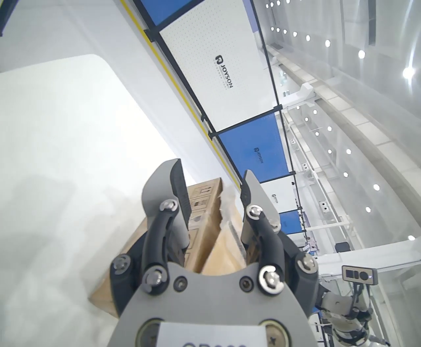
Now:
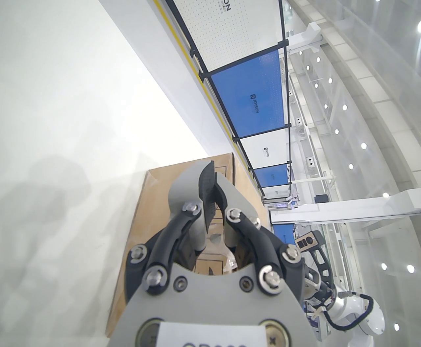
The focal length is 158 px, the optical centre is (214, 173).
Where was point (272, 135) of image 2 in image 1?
[278, 182]
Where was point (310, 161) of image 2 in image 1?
[324, 205]
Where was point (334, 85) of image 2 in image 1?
[334, 133]
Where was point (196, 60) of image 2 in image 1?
[206, 123]
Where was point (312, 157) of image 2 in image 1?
[325, 201]
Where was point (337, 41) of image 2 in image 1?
[330, 96]
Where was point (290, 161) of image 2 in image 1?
[300, 207]
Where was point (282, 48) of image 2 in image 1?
[277, 111]
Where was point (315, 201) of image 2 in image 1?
[336, 250]
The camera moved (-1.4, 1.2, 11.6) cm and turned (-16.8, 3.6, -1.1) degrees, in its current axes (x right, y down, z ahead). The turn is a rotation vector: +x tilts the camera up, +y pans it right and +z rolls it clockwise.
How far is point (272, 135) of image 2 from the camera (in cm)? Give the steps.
Same point in image 1: (278, 182)
Lens distortion: small
Without the rotation = (278, 182) rotated by (16.8, -3.6, 1.1) degrees = (268, 136)
Shift in x = 268 − 272 = -4 px, too small to triangulate
Estimated depth ≈ 331.8 cm
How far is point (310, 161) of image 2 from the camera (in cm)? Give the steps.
Same point in image 1: (324, 205)
Lens distortion: small
Without the rotation = (324, 205) rotated by (16.8, -3.6, 1.1) degrees = (308, 160)
Shift in x = 308 − 310 = -2 px, too small to triangulate
Estimated depth ≈ 641.4 cm
